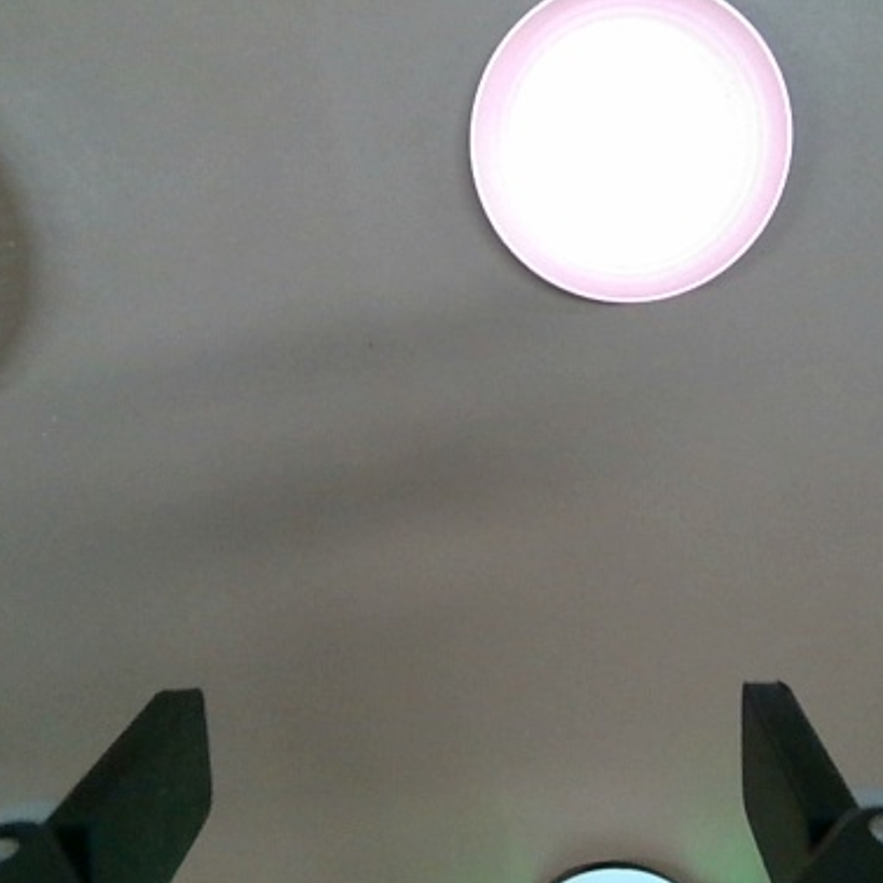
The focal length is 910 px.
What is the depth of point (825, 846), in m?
0.103
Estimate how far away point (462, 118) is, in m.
0.576
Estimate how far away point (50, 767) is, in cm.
69.7
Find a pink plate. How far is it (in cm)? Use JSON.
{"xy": [633, 134], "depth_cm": 56.9}
